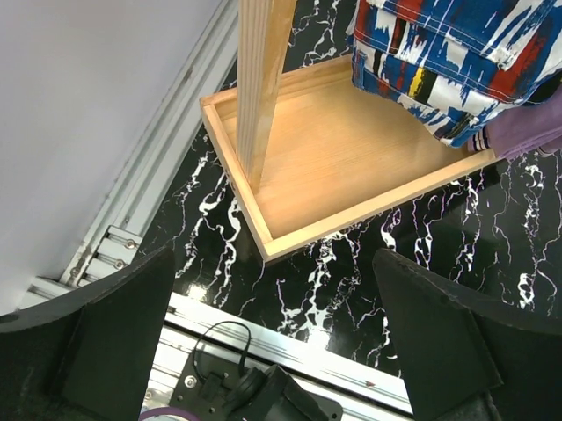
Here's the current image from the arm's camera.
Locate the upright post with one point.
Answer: (259, 78)
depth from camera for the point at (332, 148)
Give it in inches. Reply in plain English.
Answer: About 20.6 inches from the camera.
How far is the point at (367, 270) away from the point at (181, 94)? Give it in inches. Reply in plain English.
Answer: Roughly 15.6 inches in a straight line.
